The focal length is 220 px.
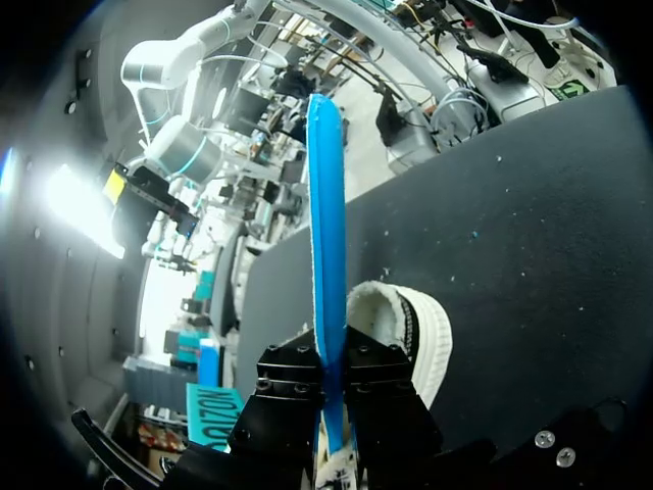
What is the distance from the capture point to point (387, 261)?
0.194 m

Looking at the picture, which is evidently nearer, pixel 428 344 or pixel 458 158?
pixel 428 344

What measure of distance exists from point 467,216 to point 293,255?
11.83 inches

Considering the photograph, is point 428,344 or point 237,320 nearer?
point 428,344

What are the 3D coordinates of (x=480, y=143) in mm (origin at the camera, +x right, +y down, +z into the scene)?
(124, -90, 133)

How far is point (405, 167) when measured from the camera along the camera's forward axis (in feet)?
2.859

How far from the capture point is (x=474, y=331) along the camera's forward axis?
0.359ft

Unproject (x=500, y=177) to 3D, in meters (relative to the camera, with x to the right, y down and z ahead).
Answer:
(0.123, -0.054, 0.115)

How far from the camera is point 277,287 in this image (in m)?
0.408

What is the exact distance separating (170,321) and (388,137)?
4.486m

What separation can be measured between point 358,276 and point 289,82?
154.26 inches

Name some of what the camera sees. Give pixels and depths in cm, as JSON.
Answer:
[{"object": "insole", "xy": [327, 234], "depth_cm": 6.8}]

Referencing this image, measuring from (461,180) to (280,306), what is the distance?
13.32 inches

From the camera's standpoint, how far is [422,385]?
0.099 m

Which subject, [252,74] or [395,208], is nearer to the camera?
[395,208]

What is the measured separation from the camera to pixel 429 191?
172mm

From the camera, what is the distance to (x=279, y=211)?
91.08 inches

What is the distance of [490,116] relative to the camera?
578 mm
